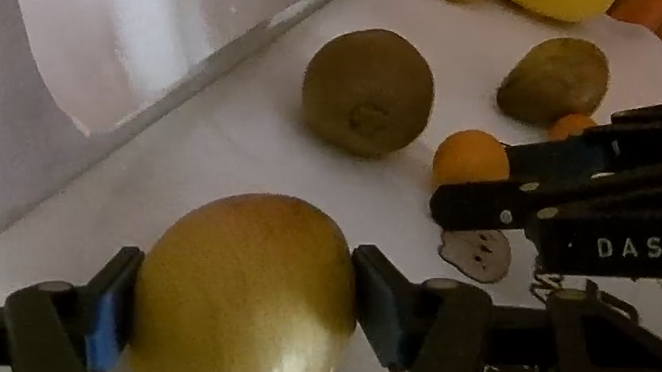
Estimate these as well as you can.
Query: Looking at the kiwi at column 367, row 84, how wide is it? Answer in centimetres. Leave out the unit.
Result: 5.6
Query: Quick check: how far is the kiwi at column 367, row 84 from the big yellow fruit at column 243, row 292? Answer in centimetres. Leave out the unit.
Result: 13.2
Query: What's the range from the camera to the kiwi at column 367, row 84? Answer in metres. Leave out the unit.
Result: 0.229
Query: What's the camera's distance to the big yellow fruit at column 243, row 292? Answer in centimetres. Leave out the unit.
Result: 11.6
